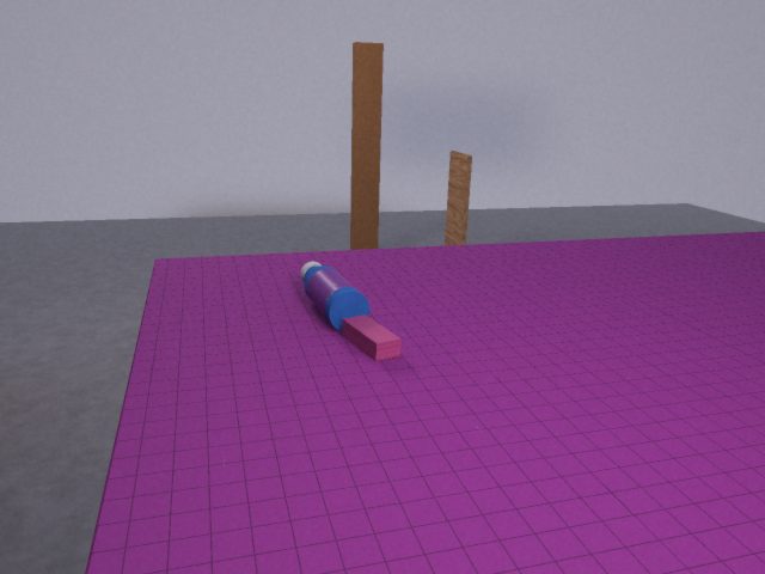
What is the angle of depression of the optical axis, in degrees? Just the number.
18
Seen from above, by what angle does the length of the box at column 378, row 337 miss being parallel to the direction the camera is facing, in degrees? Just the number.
31
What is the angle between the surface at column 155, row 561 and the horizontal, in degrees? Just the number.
0
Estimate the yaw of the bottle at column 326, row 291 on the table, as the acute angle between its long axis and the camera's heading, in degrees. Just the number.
23
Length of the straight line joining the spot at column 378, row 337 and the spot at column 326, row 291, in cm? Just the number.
9.6
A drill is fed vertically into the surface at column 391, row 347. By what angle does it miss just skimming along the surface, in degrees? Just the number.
1
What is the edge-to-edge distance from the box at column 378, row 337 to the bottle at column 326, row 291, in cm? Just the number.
0.4
